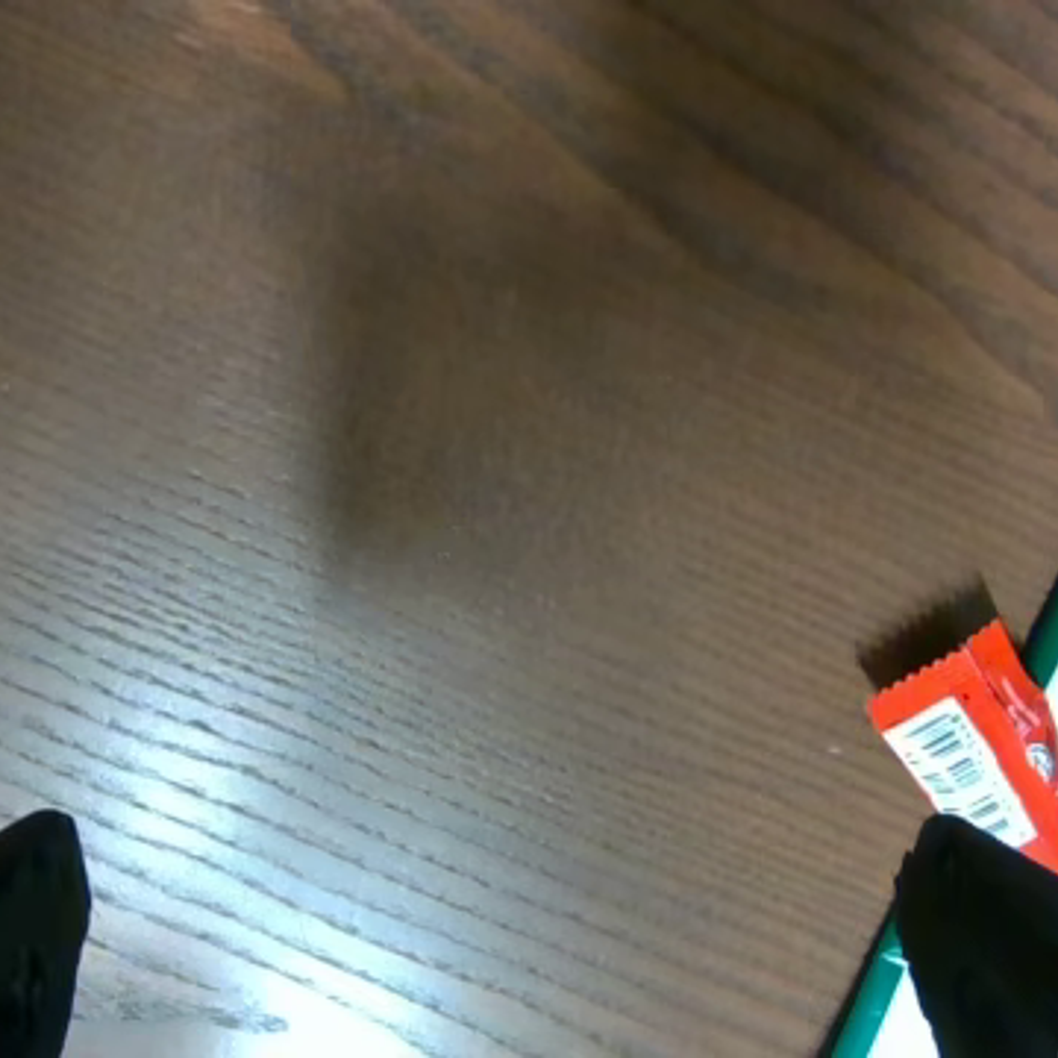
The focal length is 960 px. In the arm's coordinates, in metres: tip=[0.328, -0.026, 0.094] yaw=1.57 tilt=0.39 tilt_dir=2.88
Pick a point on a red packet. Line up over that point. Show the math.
Red packet: pixel (965, 718)
Spot straight below the gripper: (429, 652)
Offset right in the image ≈ 0.107 m
Offset up in the image ≈ -0.011 m
Image right, in the arm's axes = (cos(yaw), sin(yaw)) = (cos(1.57), sin(1.57)) = (0.001, 1.000)
Image up, in the arm's axes = (-sin(yaw), cos(yaw)) = (-1.000, 0.001)
Move = offset right · image right + offset up · image up = 0.107 · (0.001, 1.000) + (-0.011) · (-1.000, 0.001) = (0.011, 0.107) m
New position = tip + move = (0.328, -0.026) + (0.011, 0.107) = (0.339, 0.081) m
Length of the move = √(0.011² + 0.107²) = 0.108 m
Lined up before moving (within 0.02 m)? 0.108 ≥ 0.02, so no
